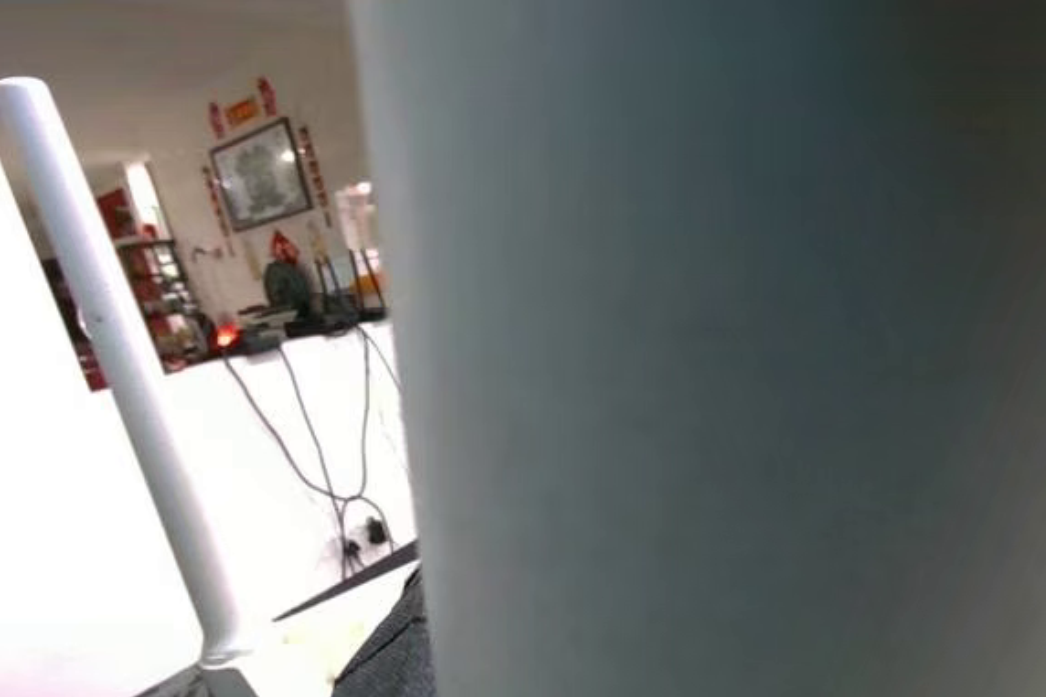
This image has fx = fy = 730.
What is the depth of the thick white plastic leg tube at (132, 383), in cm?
43.8
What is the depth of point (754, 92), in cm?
3.9
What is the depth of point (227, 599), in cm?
50.0
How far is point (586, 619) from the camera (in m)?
0.053
